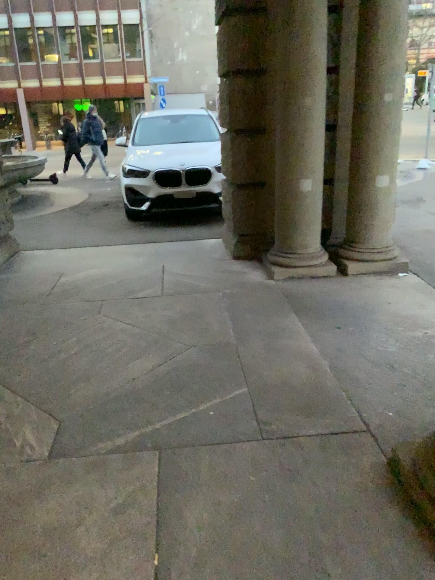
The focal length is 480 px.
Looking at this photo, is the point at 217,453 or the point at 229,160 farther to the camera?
the point at 229,160

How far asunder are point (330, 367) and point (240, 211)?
2.44 meters

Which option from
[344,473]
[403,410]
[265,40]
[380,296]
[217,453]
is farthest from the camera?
[265,40]

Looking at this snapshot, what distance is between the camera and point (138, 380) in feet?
9.10

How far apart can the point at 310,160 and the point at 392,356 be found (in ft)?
6.26

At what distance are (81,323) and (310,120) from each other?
8.07 feet

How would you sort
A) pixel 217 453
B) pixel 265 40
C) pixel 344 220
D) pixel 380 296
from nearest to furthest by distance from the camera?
pixel 217 453 → pixel 380 296 → pixel 265 40 → pixel 344 220

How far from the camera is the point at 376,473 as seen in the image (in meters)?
2.01

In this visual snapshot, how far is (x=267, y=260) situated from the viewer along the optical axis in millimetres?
4586

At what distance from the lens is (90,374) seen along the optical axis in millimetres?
2865

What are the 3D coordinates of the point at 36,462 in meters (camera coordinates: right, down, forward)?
(-0.80, 0.79, 2.15)

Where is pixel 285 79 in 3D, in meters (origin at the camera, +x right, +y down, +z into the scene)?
(0.58, -1.70, 4.03)

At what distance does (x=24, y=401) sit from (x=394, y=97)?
3.56 metres

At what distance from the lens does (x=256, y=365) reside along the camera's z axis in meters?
2.90

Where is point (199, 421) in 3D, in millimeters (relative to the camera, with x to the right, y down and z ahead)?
(-85, 683, 2393)

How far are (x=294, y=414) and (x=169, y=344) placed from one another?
1076mm

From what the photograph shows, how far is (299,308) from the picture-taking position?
146 inches

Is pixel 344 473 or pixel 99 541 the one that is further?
pixel 344 473

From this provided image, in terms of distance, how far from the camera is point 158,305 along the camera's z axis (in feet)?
12.6

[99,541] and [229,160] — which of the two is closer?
[99,541]

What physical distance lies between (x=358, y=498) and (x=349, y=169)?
3179 mm

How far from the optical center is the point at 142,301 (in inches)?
155

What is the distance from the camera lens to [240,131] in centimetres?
463
